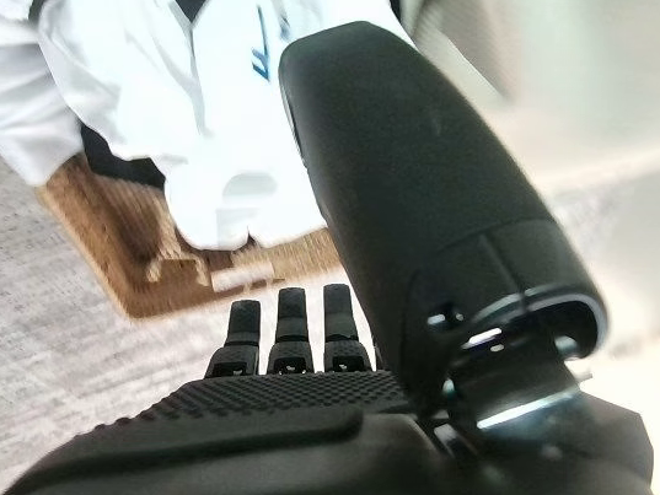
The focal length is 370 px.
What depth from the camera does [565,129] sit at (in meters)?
0.338

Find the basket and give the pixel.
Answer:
(123, 254)

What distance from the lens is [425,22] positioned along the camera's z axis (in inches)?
12.30

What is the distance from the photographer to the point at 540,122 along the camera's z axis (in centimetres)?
33.4

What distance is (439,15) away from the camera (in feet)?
0.994

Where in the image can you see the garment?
[173, 85]
